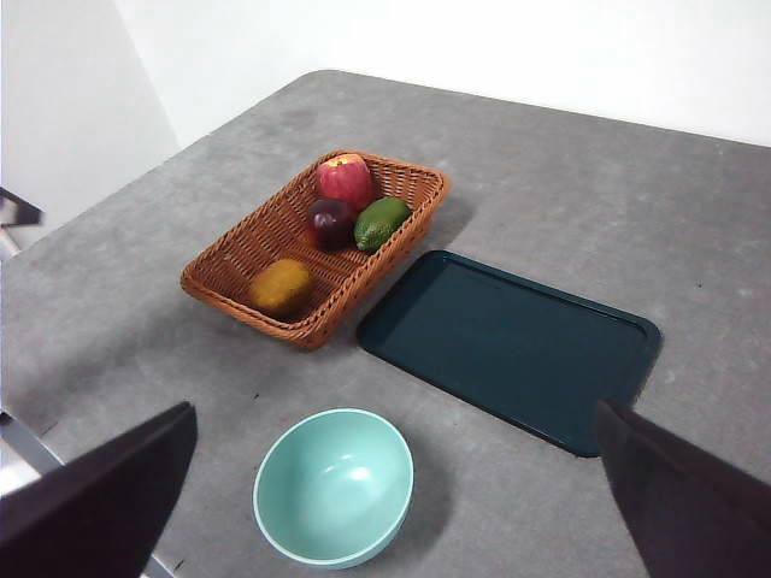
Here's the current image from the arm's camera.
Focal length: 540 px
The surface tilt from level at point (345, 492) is 4°.
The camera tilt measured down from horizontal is 45°.
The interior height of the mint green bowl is 5 centimeters.
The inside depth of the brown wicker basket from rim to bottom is 5 centimeters.
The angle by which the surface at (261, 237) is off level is 70°.
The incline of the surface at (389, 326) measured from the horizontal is 0°.
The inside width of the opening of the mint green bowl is 11 centimeters.
